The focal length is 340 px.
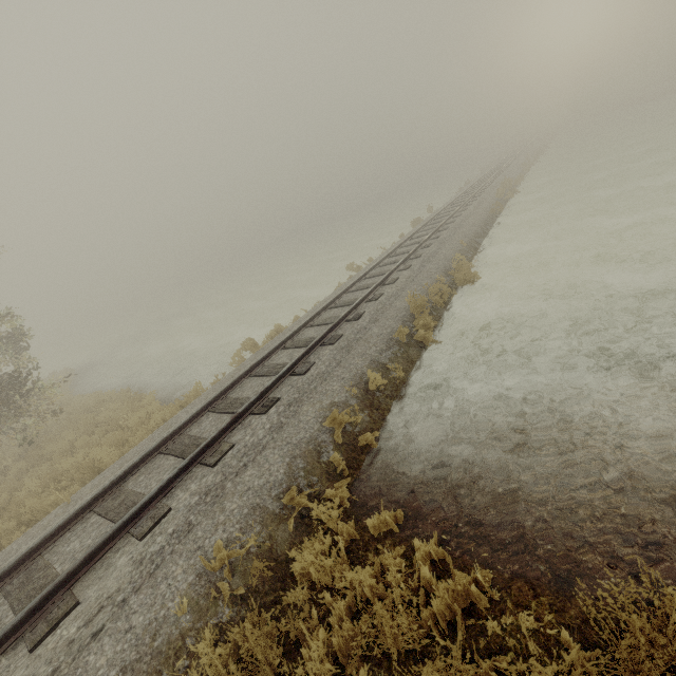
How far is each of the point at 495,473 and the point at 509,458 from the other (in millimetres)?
332

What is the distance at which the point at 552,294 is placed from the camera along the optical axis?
909 cm

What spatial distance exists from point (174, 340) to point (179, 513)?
1976cm

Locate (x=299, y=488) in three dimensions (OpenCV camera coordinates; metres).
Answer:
(-0.59, 2.31, 5.18)

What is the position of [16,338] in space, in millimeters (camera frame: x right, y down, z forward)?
(-11196, 18, 11766)

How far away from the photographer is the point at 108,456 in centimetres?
847

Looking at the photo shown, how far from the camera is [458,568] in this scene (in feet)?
12.1

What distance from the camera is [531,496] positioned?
414 cm

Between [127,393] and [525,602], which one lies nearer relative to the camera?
[525,602]

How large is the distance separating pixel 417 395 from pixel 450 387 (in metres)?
0.67

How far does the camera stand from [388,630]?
3107 millimetres

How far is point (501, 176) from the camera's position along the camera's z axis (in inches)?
1115

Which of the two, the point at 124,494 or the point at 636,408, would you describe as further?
the point at 124,494

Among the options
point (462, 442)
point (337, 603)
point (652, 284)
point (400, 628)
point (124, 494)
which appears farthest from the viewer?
point (652, 284)

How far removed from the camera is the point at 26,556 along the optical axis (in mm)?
5426

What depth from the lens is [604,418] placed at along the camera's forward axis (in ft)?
15.8

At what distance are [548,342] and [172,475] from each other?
302 inches

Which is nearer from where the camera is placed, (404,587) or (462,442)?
(404,587)

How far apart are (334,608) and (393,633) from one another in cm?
82

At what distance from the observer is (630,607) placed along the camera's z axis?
2650mm

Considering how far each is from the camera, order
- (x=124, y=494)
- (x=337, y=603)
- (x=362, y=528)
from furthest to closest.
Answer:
1. (x=124, y=494)
2. (x=362, y=528)
3. (x=337, y=603)

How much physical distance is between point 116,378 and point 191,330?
647cm

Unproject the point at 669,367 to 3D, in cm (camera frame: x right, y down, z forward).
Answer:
(514, 45, 525)
